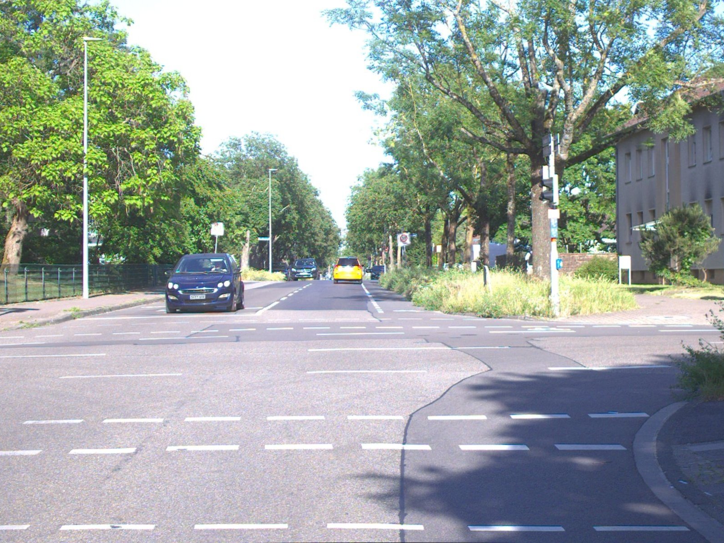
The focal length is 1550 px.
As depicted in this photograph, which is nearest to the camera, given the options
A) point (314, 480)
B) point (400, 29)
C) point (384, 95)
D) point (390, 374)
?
point (314, 480)

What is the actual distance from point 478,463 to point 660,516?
225 centimetres

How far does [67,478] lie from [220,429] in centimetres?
267

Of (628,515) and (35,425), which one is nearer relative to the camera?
(628,515)

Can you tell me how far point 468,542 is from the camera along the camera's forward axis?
26.2 feet

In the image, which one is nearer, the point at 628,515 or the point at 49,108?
the point at 628,515

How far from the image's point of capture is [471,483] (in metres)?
9.89

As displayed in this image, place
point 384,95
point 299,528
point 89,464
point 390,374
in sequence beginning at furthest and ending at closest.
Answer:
point 384,95 > point 390,374 > point 89,464 > point 299,528

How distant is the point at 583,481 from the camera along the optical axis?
33.1ft

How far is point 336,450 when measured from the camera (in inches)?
447

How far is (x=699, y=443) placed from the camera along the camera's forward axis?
11.7 meters

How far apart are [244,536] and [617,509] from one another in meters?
2.30

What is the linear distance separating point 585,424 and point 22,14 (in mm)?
47757

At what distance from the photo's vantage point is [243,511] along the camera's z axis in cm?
881

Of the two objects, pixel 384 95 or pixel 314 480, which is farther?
pixel 384 95

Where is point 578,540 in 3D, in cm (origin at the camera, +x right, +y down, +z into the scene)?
(112, 138, 800)

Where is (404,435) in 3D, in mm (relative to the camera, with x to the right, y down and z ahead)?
(335, 1288, 12222)

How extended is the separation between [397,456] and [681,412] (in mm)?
3742

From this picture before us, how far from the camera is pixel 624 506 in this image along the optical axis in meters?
9.11

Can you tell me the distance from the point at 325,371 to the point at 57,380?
3221 millimetres

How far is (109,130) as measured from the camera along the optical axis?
172 ft

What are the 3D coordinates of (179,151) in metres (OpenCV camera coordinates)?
(-6.46, -4.23, 54.89)

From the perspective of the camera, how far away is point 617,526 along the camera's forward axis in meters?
8.58
